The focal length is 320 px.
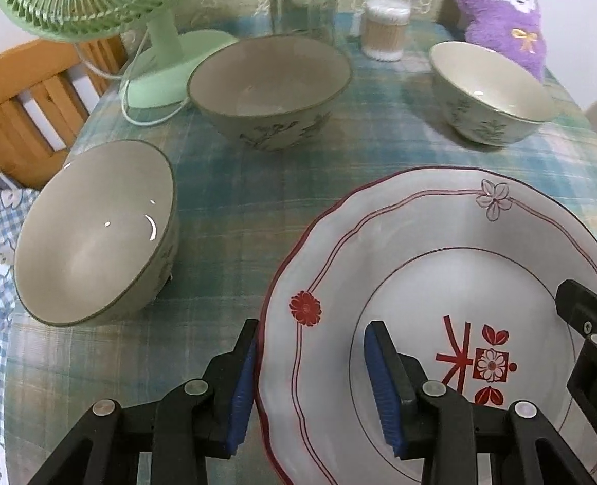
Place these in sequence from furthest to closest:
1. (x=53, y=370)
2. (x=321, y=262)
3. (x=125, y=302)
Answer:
(x=53, y=370)
(x=125, y=302)
(x=321, y=262)

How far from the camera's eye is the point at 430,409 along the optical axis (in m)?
0.066

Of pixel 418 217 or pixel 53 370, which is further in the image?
pixel 53 370

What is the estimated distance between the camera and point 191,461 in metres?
0.051

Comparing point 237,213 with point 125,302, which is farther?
point 237,213

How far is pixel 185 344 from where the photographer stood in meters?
0.187

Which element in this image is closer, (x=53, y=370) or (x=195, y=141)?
(x=53, y=370)

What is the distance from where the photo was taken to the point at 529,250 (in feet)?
0.403

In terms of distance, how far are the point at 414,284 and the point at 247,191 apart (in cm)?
15.5

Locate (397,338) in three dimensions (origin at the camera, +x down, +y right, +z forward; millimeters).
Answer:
(39, 40, 120)

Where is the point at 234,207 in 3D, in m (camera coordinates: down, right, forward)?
(-0.026, -0.049, 0.235)

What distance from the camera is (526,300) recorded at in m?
0.120

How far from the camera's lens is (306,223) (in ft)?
0.737

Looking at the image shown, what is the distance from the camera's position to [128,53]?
1.339ft

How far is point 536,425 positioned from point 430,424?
29 millimetres

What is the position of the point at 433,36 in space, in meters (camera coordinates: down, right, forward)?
(-0.310, 0.199, 0.369)

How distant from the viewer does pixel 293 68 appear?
0.808ft

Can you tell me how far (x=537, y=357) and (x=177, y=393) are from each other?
0.479 feet

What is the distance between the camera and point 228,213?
23.3 cm

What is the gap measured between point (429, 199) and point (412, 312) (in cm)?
5.0

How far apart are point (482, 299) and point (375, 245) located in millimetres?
58

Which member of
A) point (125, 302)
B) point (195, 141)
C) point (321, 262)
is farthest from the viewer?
point (195, 141)

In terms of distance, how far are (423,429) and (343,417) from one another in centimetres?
4.4
